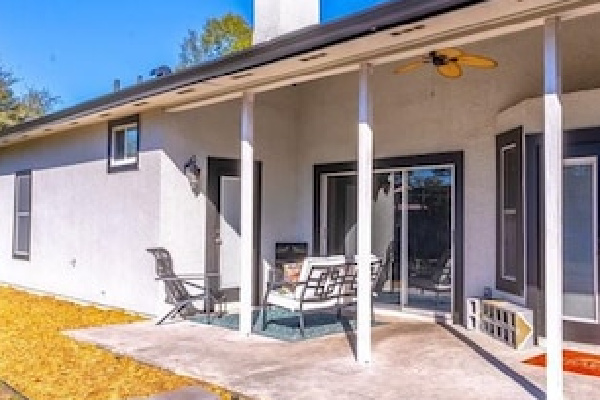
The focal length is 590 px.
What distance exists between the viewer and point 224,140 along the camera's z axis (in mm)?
9414

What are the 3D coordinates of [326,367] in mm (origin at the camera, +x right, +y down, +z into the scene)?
(283, 1604, 5731)

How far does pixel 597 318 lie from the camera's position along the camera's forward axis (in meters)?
5.65

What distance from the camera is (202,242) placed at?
30.1ft

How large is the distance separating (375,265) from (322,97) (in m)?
3.28

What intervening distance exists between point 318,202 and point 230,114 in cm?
196

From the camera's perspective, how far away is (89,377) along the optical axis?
243 inches

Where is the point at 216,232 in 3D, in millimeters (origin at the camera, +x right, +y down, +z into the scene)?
(-1168, 480, 9291)

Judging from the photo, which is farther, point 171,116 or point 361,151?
point 171,116

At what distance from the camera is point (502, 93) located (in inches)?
282

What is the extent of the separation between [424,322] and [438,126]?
273cm

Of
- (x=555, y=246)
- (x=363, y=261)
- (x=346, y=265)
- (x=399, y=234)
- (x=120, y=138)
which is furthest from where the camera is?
(x=120, y=138)

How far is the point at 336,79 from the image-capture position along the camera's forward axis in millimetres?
9560

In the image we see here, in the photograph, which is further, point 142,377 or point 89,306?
point 89,306

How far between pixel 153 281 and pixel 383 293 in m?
3.33

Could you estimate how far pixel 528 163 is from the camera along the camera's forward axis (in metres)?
6.30

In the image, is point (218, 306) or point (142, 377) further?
point (218, 306)

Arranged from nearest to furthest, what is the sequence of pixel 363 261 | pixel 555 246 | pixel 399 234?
pixel 555 246 < pixel 363 261 < pixel 399 234

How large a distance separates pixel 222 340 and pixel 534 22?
5.05 m

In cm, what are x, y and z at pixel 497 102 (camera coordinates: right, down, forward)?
(253, -125, 725)

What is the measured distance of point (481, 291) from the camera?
7.32 meters

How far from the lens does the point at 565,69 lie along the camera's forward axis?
640 centimetres

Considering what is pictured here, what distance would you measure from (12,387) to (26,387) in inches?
4.1
